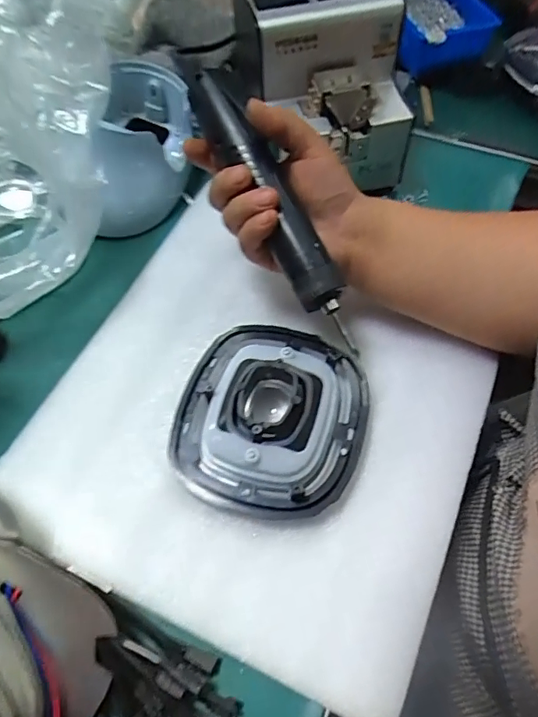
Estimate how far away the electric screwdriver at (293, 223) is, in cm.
35.4
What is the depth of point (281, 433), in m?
0.341
